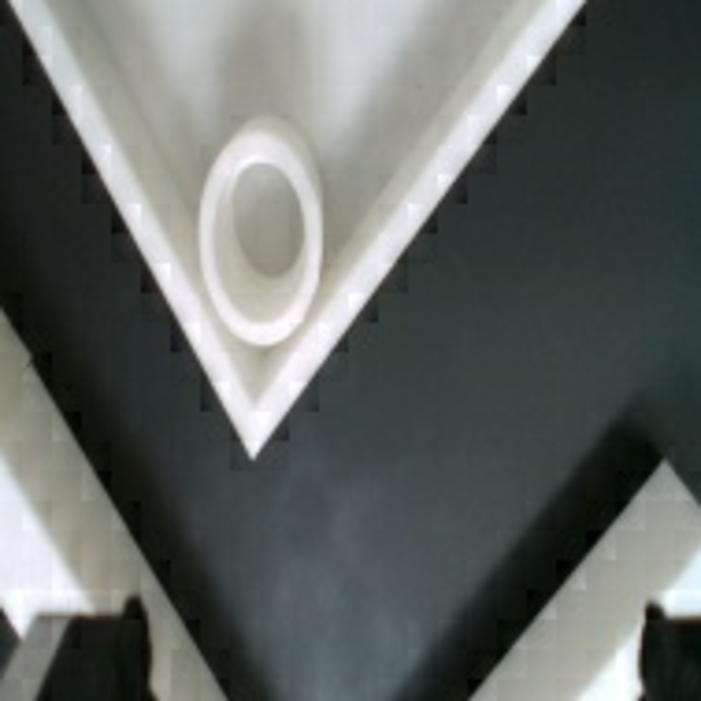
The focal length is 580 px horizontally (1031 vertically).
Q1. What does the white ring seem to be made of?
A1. It seems to be made of white plastic.

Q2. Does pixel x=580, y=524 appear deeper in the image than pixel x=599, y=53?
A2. yes

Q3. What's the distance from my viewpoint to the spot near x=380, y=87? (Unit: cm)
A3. 17.5

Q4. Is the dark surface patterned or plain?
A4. It looks plain, with soft shadows and no clear pattern.

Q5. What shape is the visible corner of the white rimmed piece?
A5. A pointed V shape

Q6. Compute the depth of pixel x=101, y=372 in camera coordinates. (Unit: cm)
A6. 18.9

